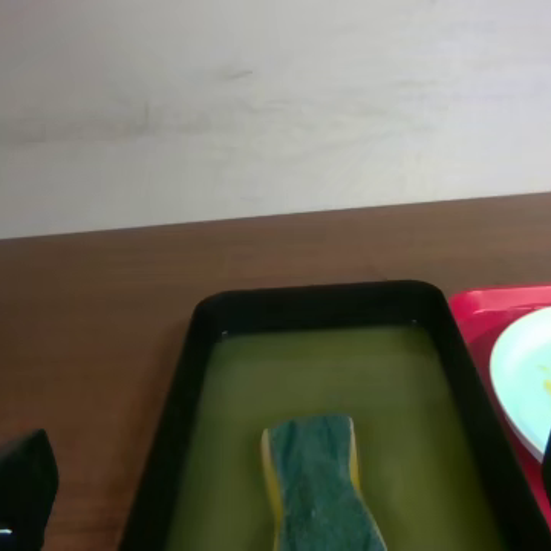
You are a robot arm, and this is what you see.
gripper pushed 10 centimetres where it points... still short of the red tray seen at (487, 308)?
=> Yes
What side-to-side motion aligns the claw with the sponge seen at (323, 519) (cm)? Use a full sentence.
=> The off-center distance of the sponge seen at (323, 519) from the gripper centerline is 1.0 centimetres right.
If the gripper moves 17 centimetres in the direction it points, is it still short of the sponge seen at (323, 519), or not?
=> No
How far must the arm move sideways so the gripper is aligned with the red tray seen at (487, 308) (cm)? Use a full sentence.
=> Lining my fingers up with the red tray seen at (487, 308) takes a sideways move of 15.2 centimetres right.
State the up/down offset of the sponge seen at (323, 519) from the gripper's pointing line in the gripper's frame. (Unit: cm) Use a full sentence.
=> Relative to where the jaws point in the wrist view, the sponge seen at (323, 519) is 13.3 centimetres down.
